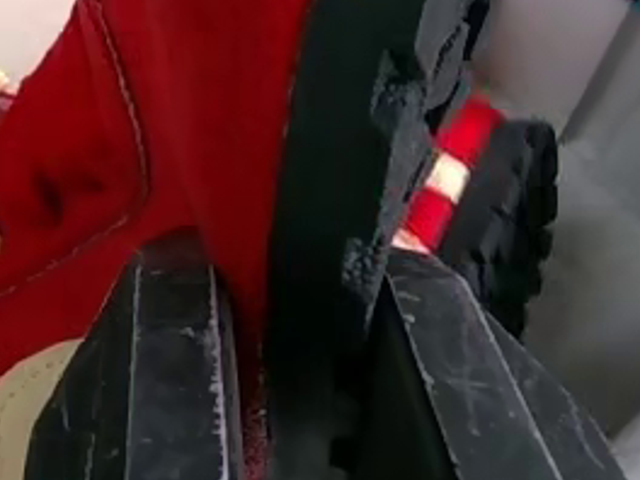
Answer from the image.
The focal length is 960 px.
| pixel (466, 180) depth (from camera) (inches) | 9.5 |
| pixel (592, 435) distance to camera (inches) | 2.8 |
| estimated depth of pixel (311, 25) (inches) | 2.9 |
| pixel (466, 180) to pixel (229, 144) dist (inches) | 6.6 |
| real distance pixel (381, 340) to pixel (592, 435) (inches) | 0.7 |
